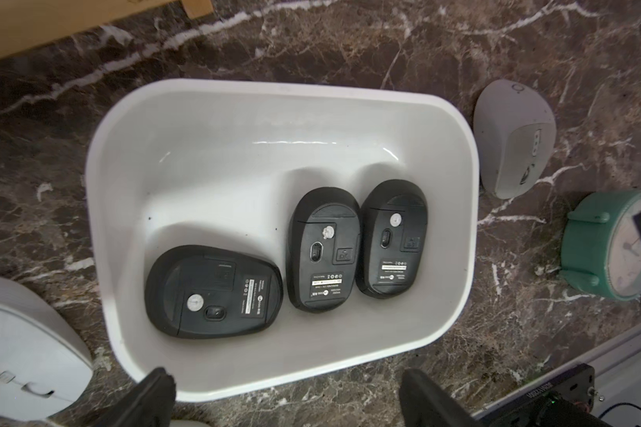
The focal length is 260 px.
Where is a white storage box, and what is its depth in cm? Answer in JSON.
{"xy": [205, 153], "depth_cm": 19.2}
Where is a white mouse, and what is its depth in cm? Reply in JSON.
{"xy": [512, 137], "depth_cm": 23.5}
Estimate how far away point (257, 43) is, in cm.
19.6
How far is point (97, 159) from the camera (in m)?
0.12
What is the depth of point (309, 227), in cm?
19.1
